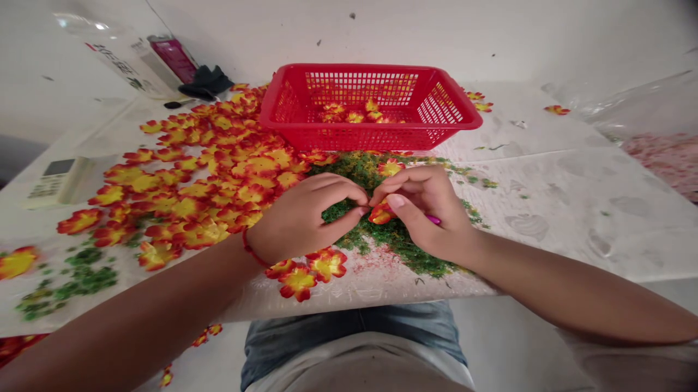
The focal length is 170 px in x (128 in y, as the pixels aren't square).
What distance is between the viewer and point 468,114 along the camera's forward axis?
275mm

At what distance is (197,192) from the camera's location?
279 mm

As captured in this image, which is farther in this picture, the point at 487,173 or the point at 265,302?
the point at 487,173

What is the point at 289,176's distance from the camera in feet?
0.910

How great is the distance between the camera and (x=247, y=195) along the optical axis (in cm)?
25.7

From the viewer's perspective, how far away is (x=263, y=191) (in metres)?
0.255

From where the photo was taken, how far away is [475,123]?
263mm

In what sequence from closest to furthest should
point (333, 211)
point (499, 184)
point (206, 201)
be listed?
point (333, 211) → point (206, 201) → point (499, 184)

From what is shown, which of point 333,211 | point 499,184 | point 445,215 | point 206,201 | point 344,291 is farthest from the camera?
point 499,184

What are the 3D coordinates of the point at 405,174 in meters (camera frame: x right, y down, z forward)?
(0.056, -0.026, 0.162)

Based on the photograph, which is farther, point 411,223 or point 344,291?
point 344,291

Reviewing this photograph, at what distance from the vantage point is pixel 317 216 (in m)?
0.167

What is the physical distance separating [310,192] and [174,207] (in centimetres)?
24.5

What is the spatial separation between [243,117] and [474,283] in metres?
0.582

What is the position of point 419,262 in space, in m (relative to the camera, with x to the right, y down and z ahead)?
(0.102, 0.127, 0.239)

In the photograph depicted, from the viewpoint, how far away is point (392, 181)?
16.9cm

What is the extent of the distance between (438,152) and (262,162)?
0.344 m

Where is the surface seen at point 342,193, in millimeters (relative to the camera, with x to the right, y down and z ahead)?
(-4, -2, 174)

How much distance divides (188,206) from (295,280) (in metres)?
0.213

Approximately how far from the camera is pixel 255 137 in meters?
0.309

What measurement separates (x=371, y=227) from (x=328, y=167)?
154 mm

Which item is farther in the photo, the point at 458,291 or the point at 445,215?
the point at 458,291

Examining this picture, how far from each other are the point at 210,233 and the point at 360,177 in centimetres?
25.4
